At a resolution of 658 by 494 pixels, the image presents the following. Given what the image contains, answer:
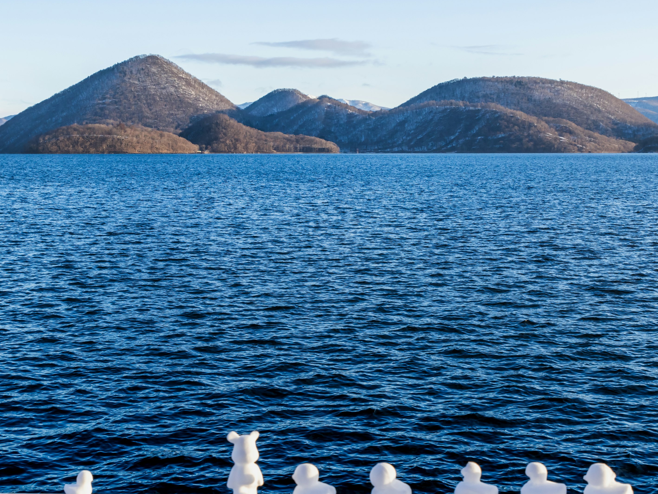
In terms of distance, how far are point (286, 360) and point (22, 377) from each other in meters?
10.3

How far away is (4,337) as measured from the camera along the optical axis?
115ft

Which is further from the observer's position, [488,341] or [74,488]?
[488,341]

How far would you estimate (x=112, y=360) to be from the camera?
102 feet

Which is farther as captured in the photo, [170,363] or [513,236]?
[513,236]

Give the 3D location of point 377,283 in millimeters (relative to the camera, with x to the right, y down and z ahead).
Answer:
(3138, 2390, 47049)

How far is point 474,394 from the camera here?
2653 cm

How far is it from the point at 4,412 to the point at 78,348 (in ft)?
25.1

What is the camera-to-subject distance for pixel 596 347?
105 ft

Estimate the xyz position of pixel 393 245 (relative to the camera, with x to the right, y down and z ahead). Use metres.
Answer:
(5.83, -0.17, 65.17)

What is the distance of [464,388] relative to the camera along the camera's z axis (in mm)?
27095

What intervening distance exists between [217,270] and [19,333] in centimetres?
1866

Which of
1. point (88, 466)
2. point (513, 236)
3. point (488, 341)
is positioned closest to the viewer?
point (88, 466)

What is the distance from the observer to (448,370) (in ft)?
95.8

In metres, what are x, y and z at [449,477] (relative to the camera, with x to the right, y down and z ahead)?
(3.39, 6.48, 20.35)

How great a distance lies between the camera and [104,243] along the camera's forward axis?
2660 inches

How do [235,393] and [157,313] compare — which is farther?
[157,313]

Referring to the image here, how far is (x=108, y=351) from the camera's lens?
3253 centimetres

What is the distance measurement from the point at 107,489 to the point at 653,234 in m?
64.2

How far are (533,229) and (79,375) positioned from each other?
185 ft

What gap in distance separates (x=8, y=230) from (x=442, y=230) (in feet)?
150

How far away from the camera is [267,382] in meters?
28.0

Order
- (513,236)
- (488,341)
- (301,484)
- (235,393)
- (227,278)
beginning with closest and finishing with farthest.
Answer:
(301,484)
(235,393)
(488,341)
(227,278)
(513,236)
